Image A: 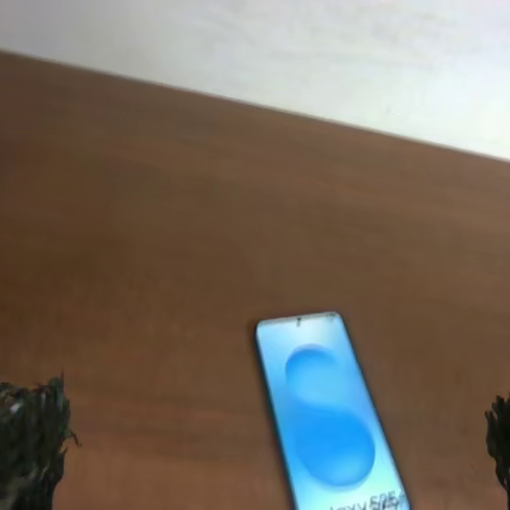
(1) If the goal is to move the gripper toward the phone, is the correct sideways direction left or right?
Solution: Right
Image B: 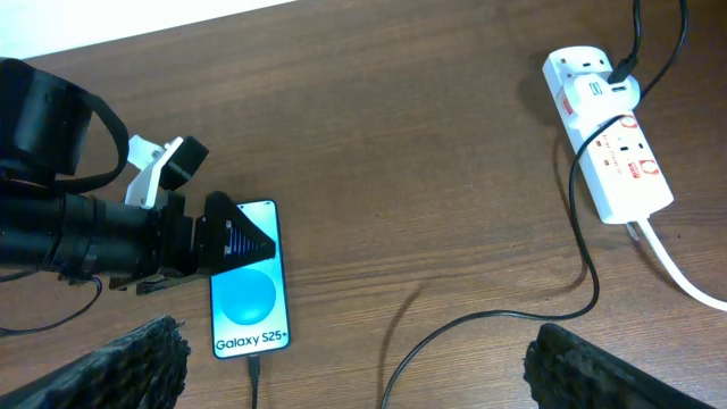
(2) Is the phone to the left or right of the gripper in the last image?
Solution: Left
